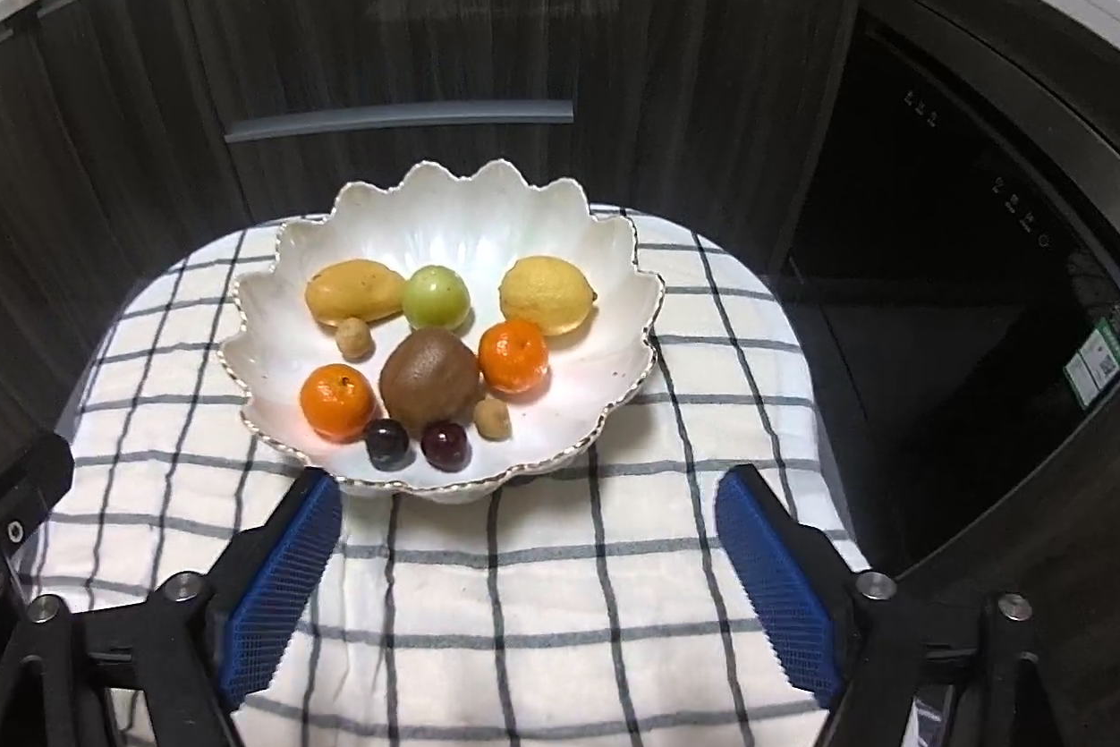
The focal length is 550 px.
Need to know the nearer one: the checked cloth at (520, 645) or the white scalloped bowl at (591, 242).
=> the checked cloth
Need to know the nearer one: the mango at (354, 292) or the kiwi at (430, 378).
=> the kiwi
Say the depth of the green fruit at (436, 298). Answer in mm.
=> 373 mm
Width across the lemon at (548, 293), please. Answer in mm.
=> 63 mm
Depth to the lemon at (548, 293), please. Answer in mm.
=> 357 mm
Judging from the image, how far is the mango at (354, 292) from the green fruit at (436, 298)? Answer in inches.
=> 2.5 in
